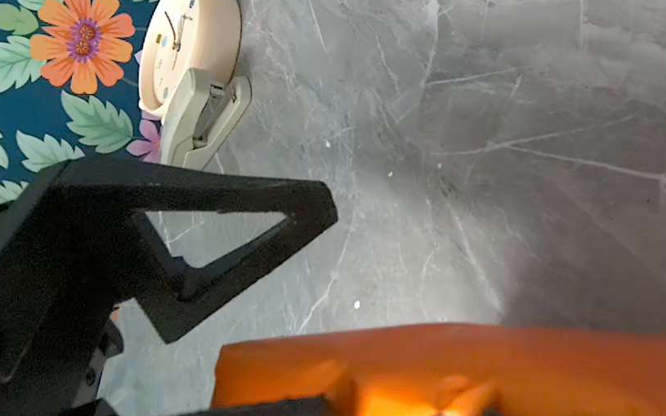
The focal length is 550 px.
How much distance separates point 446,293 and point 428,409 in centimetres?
16.3

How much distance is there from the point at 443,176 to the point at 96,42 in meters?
0.534

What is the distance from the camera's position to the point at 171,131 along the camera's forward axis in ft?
1.607

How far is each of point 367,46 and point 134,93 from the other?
0.445 meters

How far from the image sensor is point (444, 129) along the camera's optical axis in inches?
11.11

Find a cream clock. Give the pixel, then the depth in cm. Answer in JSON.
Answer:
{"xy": [184, 44], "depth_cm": 48.7}

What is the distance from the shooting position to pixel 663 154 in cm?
18.9

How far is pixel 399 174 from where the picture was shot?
0.307 metres

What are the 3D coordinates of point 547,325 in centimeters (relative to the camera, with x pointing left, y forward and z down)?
(-9.1, 22.5, 4.6)

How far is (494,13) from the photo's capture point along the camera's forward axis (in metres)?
0.262

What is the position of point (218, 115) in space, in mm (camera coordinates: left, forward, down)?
(90, 479, -74)

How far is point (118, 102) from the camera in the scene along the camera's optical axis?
2.306 ft

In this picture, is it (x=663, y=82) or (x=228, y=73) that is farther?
(x=228, y=73)

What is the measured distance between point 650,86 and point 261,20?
0.338 m

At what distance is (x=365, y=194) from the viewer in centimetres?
32.9

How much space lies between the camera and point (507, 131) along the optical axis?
24.9 cm

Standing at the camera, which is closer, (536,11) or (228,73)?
(536,11)

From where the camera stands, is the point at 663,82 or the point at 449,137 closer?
the point at 663,82
